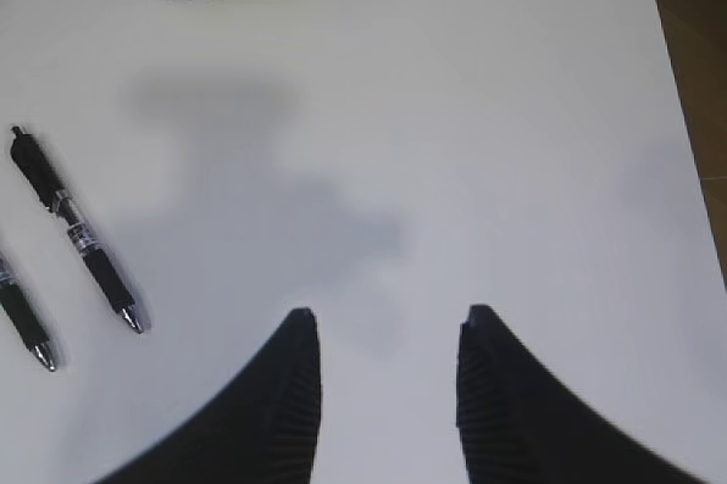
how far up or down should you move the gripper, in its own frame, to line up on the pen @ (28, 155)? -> It's 5.0 centimetres down.
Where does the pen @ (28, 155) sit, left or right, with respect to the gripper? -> I'd say left.
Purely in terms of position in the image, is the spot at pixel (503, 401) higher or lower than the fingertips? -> The spot at pixel (503, 401) is lower in the image.
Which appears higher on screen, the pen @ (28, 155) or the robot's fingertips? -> The pen @ (28, 155) is higher in the picture.
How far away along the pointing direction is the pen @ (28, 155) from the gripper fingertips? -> That'd be 23.9 centimetres.
